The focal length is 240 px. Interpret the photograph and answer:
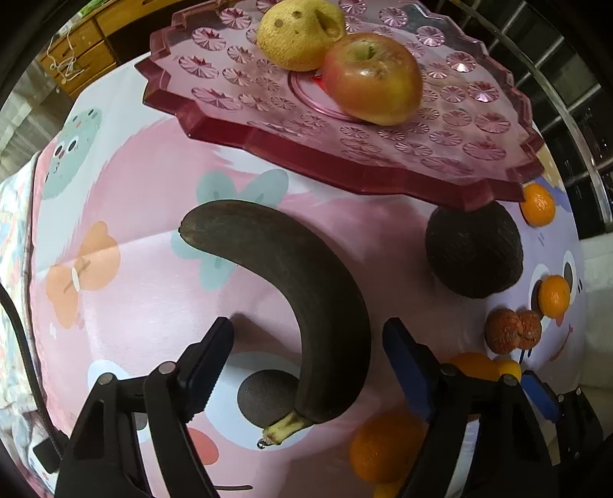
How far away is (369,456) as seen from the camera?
86mm

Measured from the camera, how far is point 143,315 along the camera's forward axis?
118mm

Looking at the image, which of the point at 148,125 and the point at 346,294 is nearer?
the point at 346,294

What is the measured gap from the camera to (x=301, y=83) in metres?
0.15

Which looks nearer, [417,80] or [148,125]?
[417,80]

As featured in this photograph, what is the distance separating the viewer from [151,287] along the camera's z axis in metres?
0.12

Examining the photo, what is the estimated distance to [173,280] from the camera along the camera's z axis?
122 millimetres

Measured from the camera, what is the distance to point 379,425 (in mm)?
102

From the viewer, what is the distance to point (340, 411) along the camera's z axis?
0.338 ft

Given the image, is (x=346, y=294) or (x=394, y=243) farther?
(x=394, y=243)

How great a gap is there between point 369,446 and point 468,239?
113 mm

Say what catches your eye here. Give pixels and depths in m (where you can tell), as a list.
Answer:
- pink cut-glass dish (238, 126)
- dark avocado (475, 253): 0.087 m
- apple (373, 79): 0.095 m
- pale yellow fruit (295, 35)
- blackened banana (291, 275): 0.103 m

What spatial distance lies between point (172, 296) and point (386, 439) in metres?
0.14

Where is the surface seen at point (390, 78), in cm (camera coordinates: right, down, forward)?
(4.6, -9.8, 9.3)

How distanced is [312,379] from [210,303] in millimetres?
68

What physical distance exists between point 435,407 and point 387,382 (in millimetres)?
71

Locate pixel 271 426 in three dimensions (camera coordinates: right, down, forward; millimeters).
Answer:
(-19, 93, 108)

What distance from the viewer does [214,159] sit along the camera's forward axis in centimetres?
13.5
